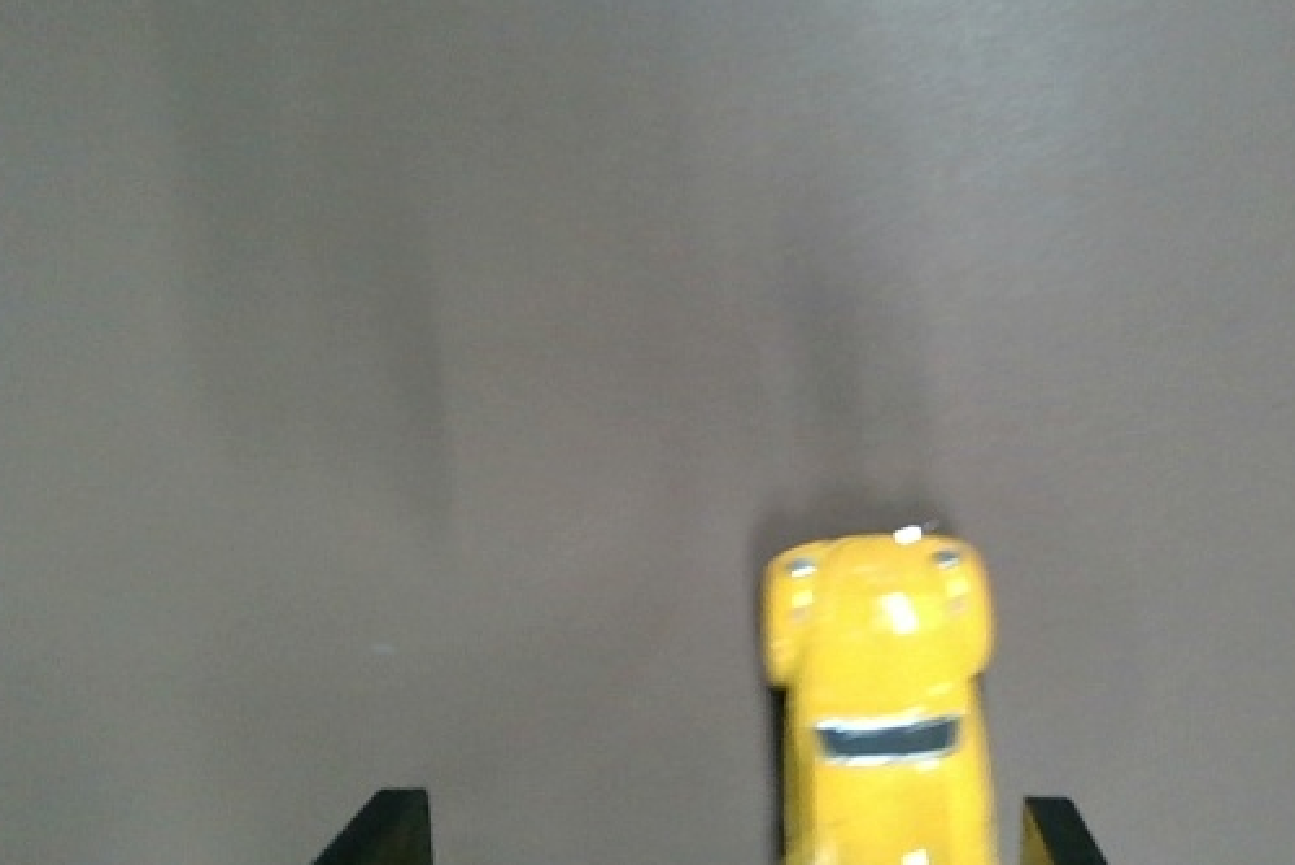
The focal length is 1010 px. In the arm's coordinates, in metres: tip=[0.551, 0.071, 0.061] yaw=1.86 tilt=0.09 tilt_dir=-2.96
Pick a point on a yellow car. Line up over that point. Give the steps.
Yellow car: pixel (878, 616)
Where the gripper would land: (748, 702)
Gap right in the image: about 0.028 m
Gap up in the image: about 0.024 m
Image right, in the arm's axes = (cos(yaw), sin(yaw)) = (cos(1.86), sin(1.86)) = (-0.285, 0.958)
Image up, in the arm's axes = (-sin(yaw), cos(yaw)) = (-0.958, -0.285)
Move = gap right * image right + gap up * image up = 0.028 * (-0.285, 0.958) + 0.024 * (-0.958, -0.285) = (-0.031, 0.020) m
Target = tip + move = (0.551, 0.071) + (-0.031, 0.020) = (0.520, 0.091) m
Distance to move = sqrt((-0.031)^2 + 0.020^2) = 0.037 m
Lined up to begin with (within 0.02 m)? 0.037 >= 0.02, so no
